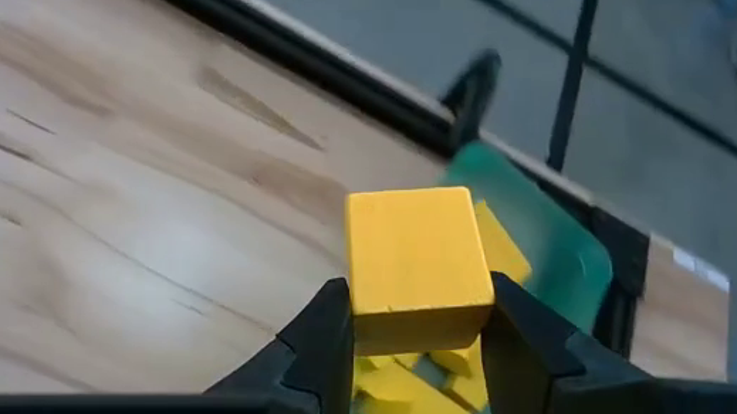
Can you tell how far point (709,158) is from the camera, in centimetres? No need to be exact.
around 191 centimetres
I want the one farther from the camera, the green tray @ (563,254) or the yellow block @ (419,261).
the green tray
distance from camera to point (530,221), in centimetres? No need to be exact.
around 32 centimetres
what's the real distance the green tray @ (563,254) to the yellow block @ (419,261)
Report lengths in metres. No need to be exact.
around 0.25 metres
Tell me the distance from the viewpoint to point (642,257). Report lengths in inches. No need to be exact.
around 15 inches
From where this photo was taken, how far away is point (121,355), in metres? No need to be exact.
around 0.24 metres
